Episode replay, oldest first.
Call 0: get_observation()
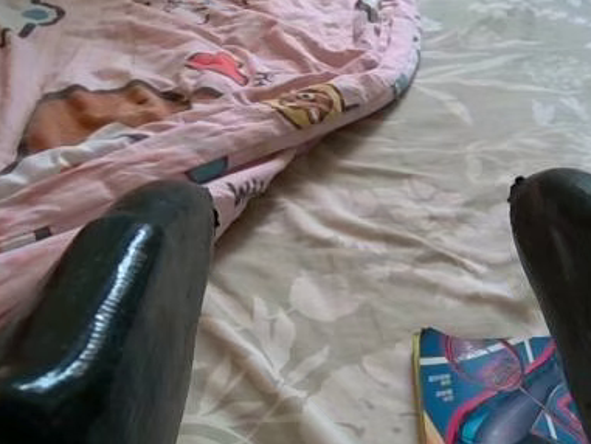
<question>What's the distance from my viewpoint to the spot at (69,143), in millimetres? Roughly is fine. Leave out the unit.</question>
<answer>540</answer>
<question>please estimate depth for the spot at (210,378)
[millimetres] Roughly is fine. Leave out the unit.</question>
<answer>369</answer>
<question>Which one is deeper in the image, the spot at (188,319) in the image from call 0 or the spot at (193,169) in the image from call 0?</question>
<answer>spot at (193,169) in the image from call 0</answer>
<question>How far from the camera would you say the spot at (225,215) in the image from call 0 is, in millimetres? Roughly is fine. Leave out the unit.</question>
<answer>450</answer>
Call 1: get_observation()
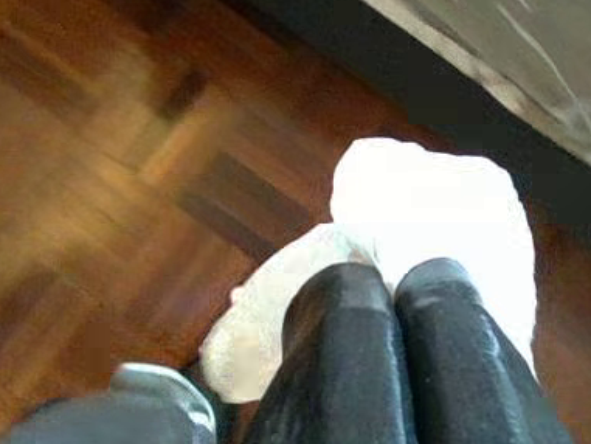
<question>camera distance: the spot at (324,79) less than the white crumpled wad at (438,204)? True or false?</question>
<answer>false</answer>
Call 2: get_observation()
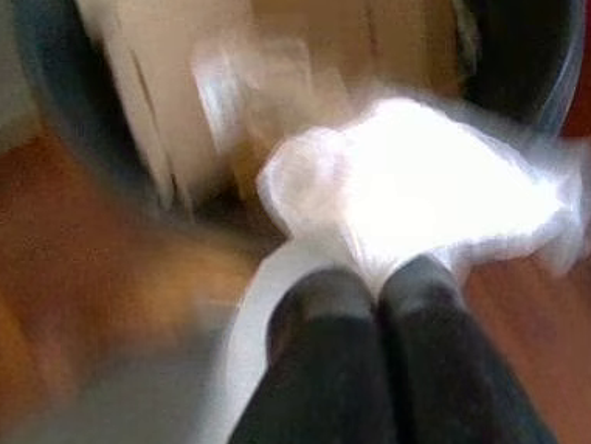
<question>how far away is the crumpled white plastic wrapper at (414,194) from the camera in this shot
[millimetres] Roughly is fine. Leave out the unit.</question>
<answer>104</answer>
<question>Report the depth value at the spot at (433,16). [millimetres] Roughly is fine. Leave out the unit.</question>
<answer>414</answer>
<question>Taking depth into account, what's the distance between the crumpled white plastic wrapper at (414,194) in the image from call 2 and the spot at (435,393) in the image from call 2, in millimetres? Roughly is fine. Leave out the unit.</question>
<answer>50</answer>
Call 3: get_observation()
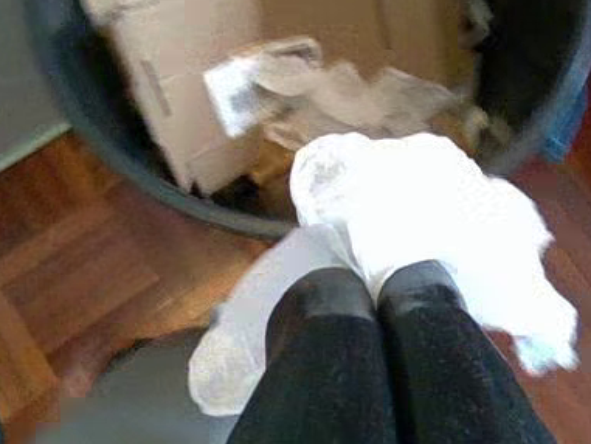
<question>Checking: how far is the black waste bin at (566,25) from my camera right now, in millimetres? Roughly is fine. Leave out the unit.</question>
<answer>318</answer>
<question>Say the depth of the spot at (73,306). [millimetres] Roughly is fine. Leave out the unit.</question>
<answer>611</answer>
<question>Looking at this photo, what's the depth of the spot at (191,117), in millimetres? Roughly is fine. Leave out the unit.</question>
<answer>408</answer>
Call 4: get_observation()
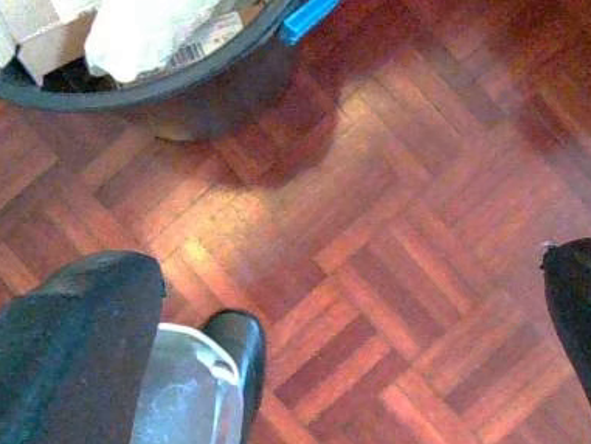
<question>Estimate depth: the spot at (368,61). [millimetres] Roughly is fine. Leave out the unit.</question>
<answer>658</answer>
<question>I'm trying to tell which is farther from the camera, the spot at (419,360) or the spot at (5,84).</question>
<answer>spot at (419,360)</answer>
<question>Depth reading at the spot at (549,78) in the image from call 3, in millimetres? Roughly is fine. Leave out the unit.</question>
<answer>317</answer>
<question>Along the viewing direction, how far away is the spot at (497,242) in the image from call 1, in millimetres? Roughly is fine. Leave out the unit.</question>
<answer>112</answer>
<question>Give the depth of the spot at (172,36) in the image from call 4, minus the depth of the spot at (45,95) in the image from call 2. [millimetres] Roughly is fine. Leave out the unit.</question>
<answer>118</answer>
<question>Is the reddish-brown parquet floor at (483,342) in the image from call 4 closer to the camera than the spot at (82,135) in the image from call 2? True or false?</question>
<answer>false</answer>
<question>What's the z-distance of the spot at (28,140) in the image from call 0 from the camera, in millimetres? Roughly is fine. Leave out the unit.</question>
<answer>544</answer>
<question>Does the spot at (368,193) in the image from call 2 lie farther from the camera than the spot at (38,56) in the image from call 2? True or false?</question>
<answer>false</answer>
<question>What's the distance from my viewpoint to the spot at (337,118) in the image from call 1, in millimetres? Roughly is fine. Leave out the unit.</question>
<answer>687</answer>
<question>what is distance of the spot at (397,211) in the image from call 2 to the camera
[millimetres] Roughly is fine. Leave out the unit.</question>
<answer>100</answer>
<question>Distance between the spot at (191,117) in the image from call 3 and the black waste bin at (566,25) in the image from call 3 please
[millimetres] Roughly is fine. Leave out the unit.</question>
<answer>230</answer>
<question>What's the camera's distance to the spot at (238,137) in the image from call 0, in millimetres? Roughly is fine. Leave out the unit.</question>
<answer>488</answer>
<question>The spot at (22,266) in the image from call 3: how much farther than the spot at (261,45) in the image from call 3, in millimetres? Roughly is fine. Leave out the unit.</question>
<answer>188</answer>
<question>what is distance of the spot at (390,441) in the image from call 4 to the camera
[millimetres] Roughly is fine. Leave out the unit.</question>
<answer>640</answer>
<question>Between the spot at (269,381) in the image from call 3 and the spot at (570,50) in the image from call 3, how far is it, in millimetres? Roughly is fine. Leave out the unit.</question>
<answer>294</answer>
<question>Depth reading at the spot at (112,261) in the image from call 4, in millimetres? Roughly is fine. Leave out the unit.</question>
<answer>91</answer>
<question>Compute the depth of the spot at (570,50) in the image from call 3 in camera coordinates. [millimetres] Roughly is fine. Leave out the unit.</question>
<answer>303</answer>
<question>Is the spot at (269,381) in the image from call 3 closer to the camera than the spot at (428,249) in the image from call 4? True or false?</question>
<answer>true</answer>
